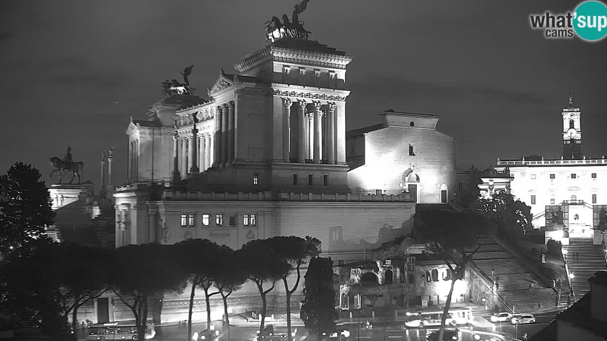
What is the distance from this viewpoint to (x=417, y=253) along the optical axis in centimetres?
7433

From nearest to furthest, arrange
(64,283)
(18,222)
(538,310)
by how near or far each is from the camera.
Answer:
(64,283), (18,222), (538,310)

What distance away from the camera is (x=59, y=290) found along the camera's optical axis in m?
45.1

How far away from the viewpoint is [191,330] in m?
55.8

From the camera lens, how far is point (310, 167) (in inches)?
3113

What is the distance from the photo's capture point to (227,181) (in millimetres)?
74764

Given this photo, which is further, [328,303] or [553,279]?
[553,279]

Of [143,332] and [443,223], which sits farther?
[443,223]

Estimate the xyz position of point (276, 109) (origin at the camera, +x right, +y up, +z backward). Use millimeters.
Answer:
(-3242, 7238, -77707)

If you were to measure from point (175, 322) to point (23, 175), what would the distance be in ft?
64.3

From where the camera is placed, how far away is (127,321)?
6138 centimetres

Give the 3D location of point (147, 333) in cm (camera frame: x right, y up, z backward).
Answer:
(-1344, -1402, -5619)

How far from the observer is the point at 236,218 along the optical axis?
69254mm

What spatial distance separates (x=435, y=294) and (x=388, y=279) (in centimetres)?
579

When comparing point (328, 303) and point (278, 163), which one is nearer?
point (328, 303)

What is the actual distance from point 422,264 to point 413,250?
4.73 m

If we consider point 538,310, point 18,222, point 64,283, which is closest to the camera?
point 64,283

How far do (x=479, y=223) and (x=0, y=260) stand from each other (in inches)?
1890

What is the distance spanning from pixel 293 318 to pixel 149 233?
16881mm

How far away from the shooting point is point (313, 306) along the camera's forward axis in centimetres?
5070

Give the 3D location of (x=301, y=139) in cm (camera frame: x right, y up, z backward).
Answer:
(-30, 379, -7938)

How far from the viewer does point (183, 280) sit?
170ft

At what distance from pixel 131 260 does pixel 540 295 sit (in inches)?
1717
